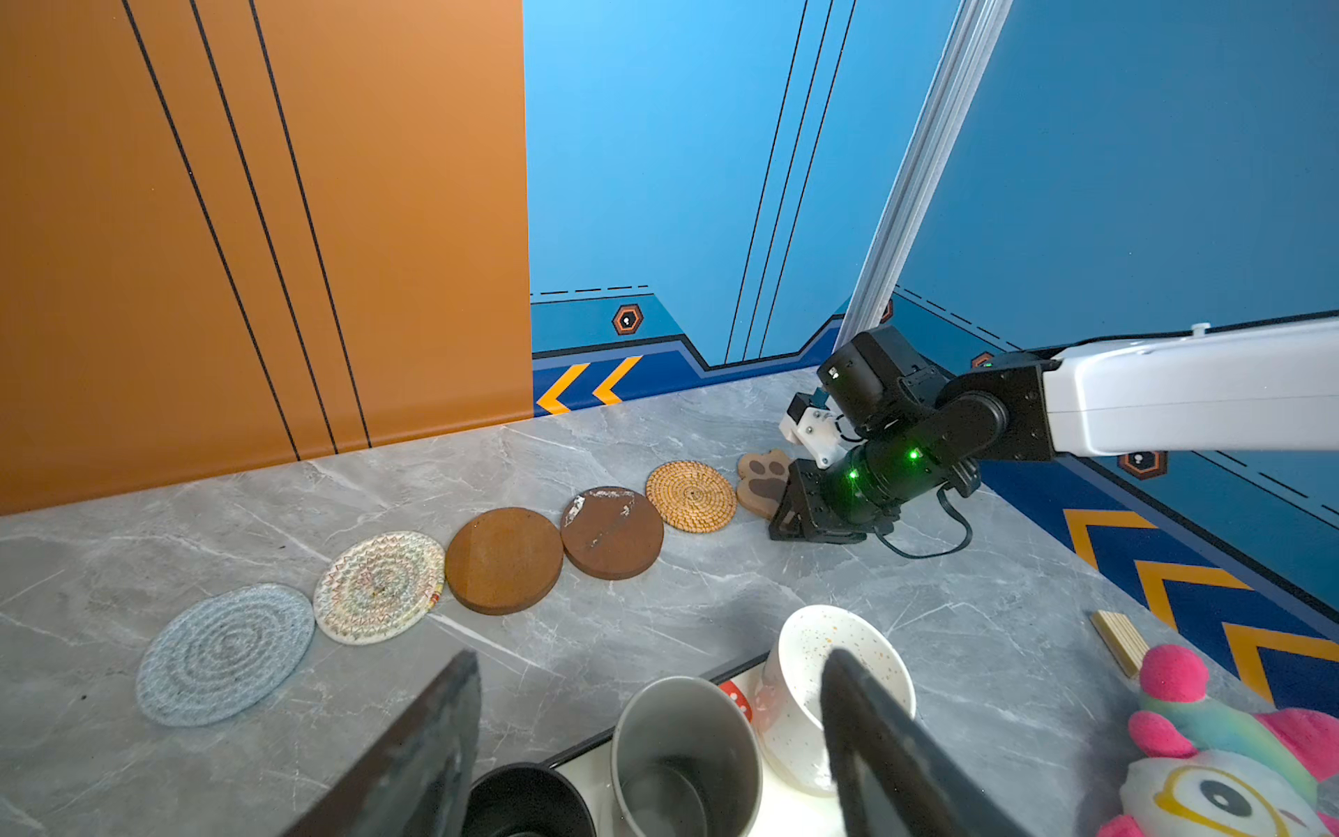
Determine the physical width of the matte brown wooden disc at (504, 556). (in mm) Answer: 108 millimetres
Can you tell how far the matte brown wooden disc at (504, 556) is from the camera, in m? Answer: 0.449 metres
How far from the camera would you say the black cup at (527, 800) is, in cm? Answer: 26.7 centimetres
